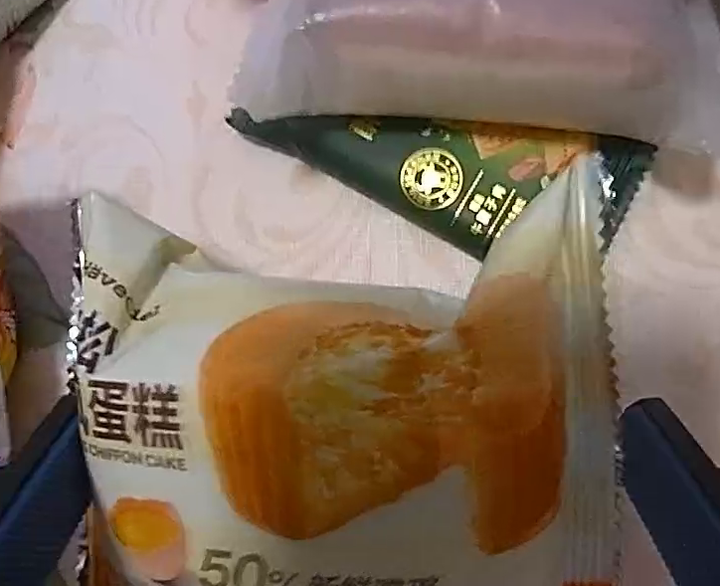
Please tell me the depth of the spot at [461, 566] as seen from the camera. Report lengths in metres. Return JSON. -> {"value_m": 0.087}
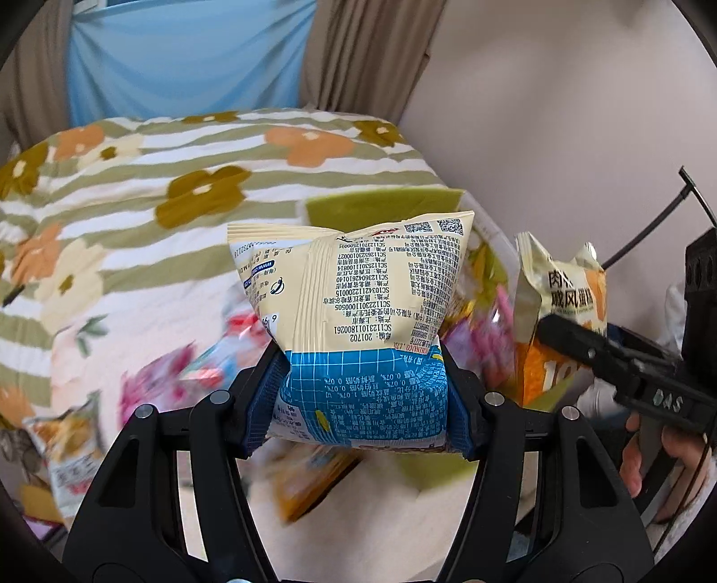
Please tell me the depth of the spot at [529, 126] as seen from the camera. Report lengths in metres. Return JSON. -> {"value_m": 0.710}
